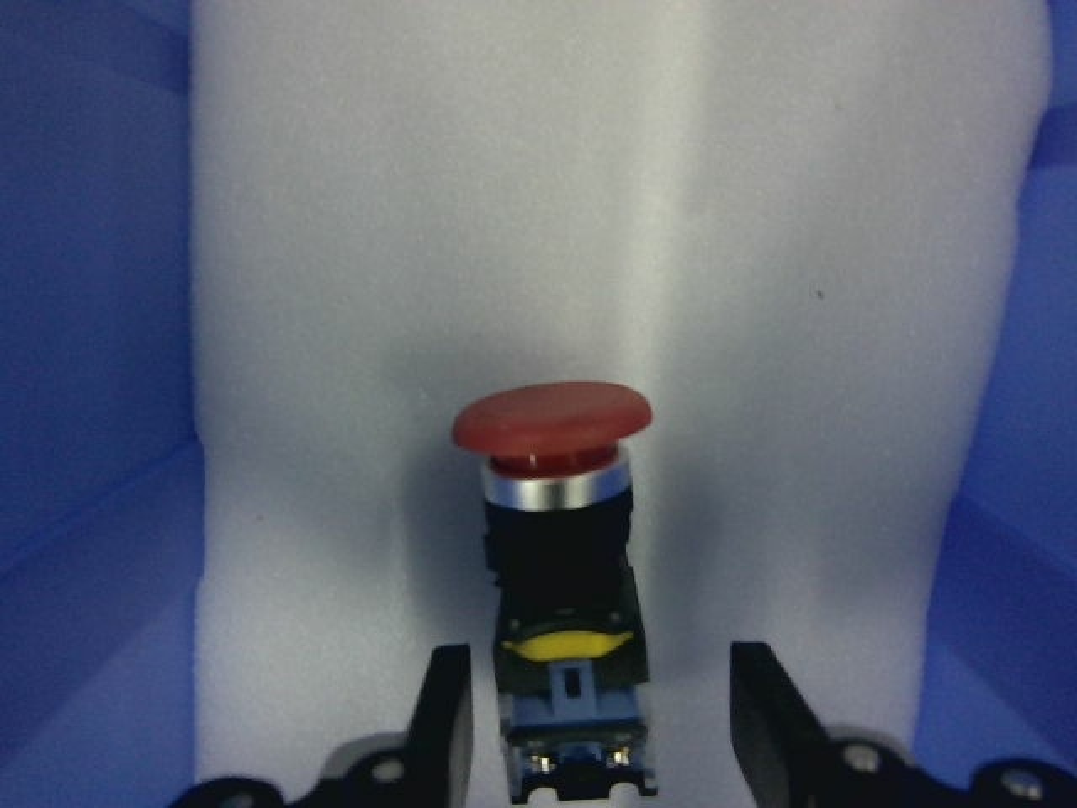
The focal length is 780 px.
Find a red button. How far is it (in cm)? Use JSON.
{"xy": [562, 428], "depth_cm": 14.9}
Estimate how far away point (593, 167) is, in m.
0.166
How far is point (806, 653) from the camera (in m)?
0.190
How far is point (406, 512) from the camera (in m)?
0.183
